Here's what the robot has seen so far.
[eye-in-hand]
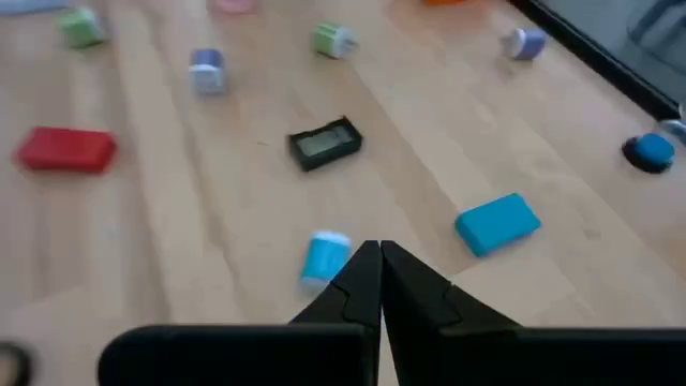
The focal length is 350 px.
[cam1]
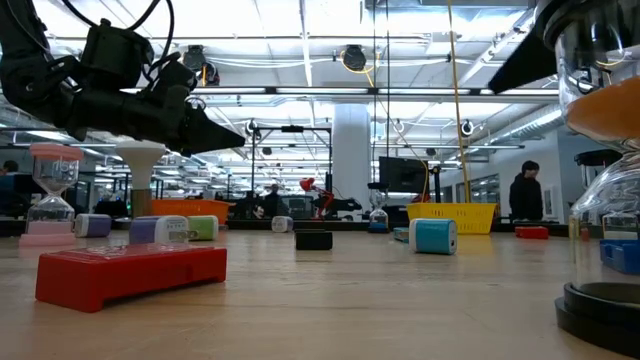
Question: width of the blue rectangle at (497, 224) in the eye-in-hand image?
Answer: 3.7 cm

